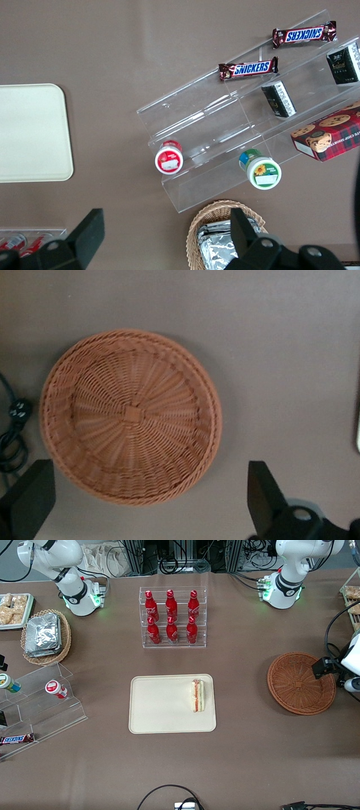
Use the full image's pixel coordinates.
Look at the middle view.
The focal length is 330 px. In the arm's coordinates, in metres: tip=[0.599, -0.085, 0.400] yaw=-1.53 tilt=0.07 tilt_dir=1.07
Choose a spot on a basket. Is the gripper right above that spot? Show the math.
Basket: at (129, 415)
Going straight down, the gripper lands at: (183, 364)
Gap right in the picture ≈ -0.094 m
Gap up in the picture ≈ -0.093 m
Picture right, in the arm's axes = (cos(yaw), sin(yaw)) = (cos(-1.53), sin(-1.53)) = (0.041, -0.999)
Picture up, in the arm's axes = (-sin(yaw), cos(yaw)) = (0.999, 0.041)
Move = gap right × picture right + gap up × picture up = -0.094 × (0.041, -0.999) + (-0.093) × (0.999, 0.041) = (-0.097, 0.090) m
Goal = tip + move = (0.599, -0.085) + (-0.097, 0.090) = (0.502, 0.005) m
Distance to move = √((-0.097)² + 0.090²) = 0.132 m
Lined up (within 0.02 m)? 0.132 ≥ 0.02, so no
